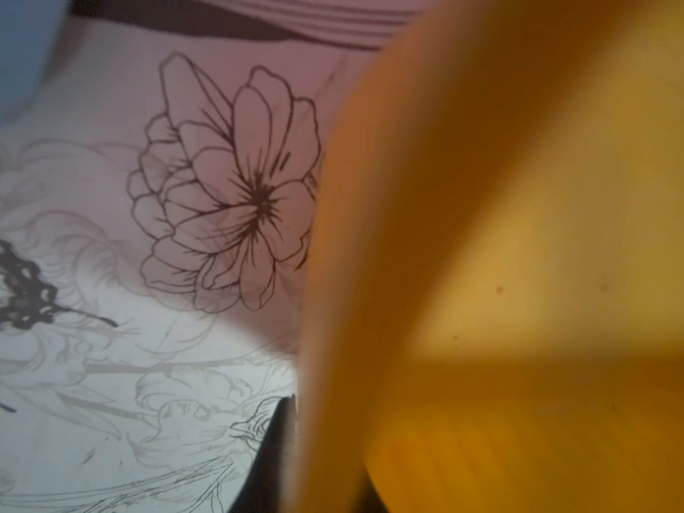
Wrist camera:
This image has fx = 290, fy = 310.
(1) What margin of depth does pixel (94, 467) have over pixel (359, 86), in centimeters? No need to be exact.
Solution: 3
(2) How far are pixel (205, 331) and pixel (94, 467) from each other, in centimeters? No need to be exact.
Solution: 8
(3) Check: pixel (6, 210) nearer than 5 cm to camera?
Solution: nope
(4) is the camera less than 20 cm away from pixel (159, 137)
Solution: yep
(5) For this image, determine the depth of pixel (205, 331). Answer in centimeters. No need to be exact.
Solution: 9
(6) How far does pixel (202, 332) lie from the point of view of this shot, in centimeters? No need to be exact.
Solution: 9
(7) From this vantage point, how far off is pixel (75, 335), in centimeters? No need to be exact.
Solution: 8
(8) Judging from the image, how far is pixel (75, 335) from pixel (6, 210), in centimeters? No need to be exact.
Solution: 4
